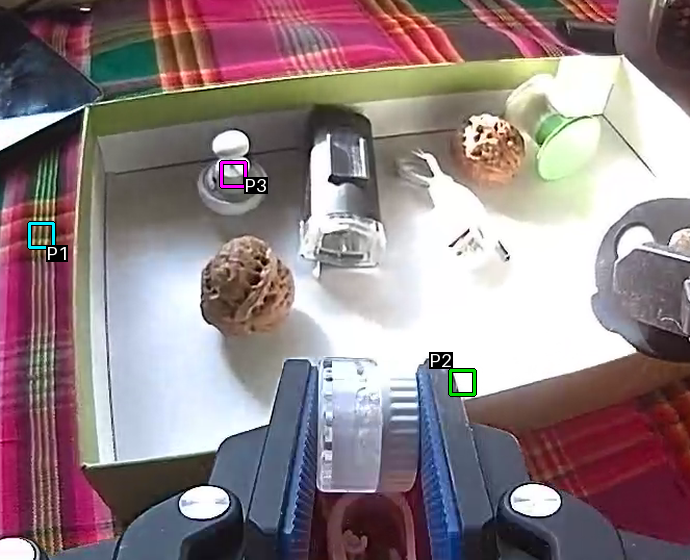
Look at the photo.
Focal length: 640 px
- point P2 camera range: 19.2 cm
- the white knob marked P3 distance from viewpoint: 21.8 cm
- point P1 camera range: 22.1 cm
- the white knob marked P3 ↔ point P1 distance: 7.8 cm
